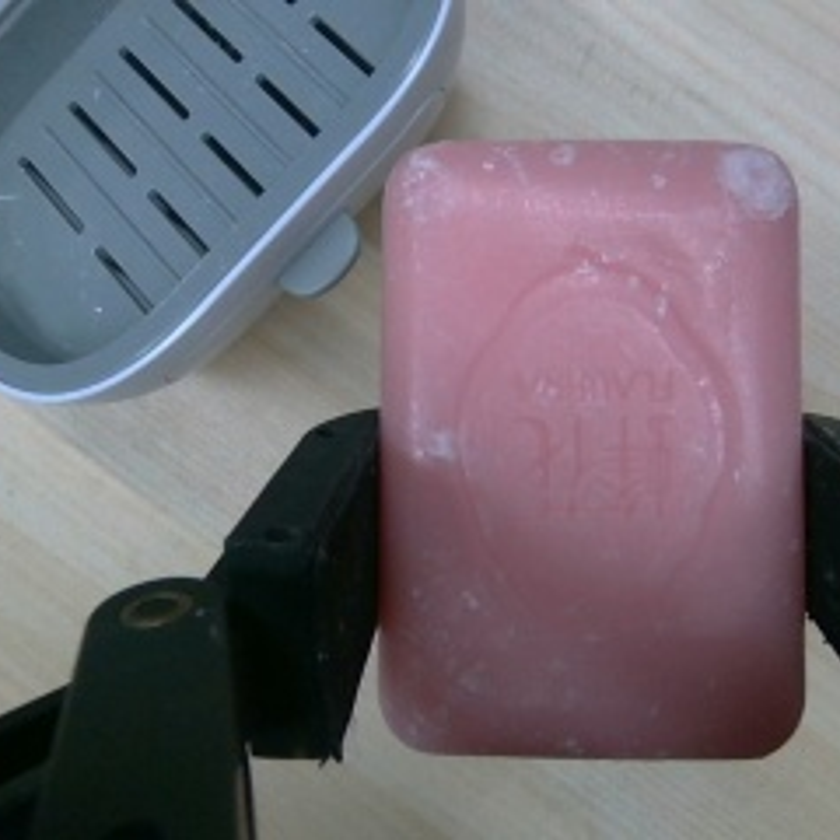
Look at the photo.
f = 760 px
Q: Please work out how wide the pink soap bar is. Reply in plain English.
A: The real-world width of the pink soap bar is close to 0.048 m.
Q: Guess the length of the pink soap bar. Reply in plain English.
A: Lengthwise, the pink soap bar comes in at around 0.070 m.
Q: quick check: the grey slatted soap dish or the pink soap bar closer to cam? Reply in plain English.
A: Between the pink soap bar and the grey slatted soap dish, the nearer to the camera turns out to be the pink soap bar.
